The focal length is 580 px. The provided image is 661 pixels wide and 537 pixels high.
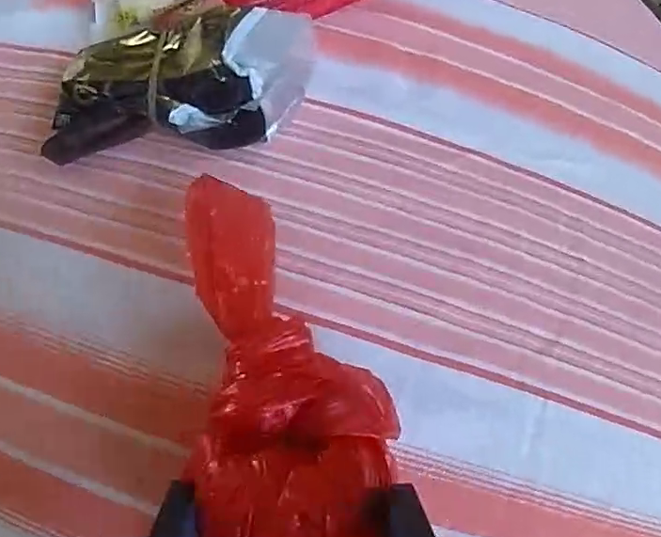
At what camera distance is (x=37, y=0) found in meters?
0.23

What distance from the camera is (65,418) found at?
0.15m

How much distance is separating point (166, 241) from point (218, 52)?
2.42 inches

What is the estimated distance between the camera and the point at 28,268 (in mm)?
167

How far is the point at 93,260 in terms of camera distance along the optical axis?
17.1cm

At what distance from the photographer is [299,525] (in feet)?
0.34

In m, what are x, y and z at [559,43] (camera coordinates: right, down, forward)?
(0.114, -0.113, 0.257)

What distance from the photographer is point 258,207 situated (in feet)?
0.46

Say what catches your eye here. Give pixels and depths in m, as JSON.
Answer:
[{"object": "knotted red bag", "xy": [300, 521], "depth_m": 0.105}]

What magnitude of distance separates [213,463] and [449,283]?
0.327 ft

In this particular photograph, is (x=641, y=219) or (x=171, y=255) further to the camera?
(x=641, y=219)

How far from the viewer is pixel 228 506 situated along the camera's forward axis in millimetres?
106

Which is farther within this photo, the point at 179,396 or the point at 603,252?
the point at 603,252

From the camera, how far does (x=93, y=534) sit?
0.436 ft

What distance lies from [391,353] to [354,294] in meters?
0.02

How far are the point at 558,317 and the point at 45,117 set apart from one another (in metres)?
0.20

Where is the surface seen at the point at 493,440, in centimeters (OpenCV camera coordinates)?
(4.8, 4.9, 15.9)

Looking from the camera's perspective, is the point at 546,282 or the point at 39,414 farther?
the point at 546,282
